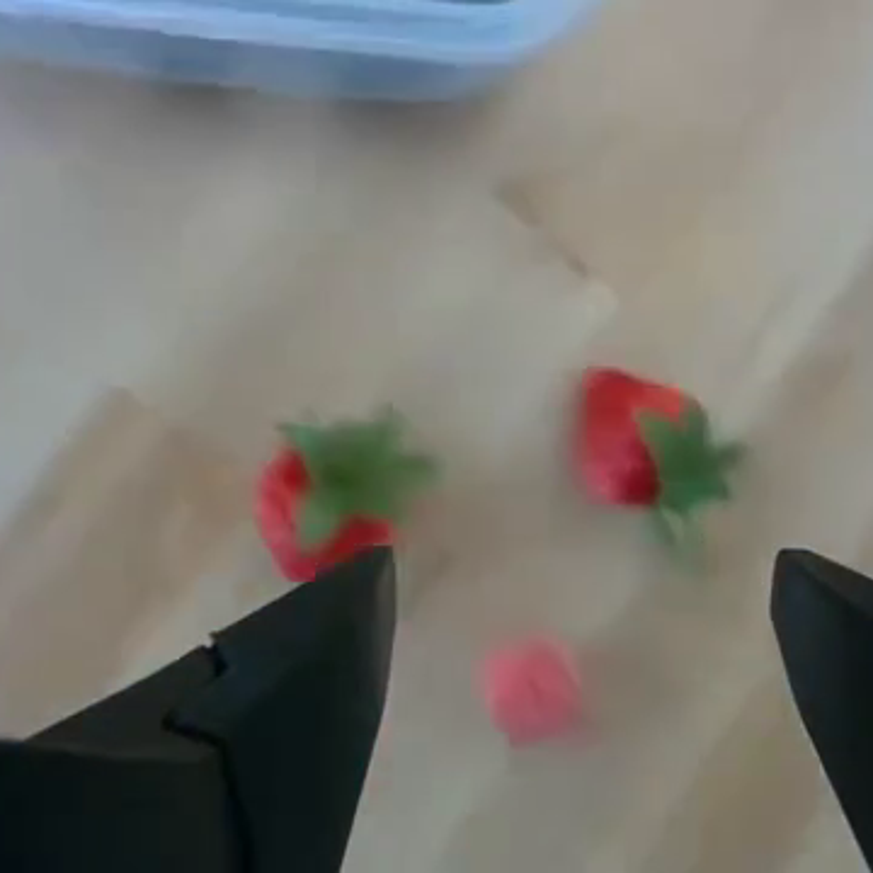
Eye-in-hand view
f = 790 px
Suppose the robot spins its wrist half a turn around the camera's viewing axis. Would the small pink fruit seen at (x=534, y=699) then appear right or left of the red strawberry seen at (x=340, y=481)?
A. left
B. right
A
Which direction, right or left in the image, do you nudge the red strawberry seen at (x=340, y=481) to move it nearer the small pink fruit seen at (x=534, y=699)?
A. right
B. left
A
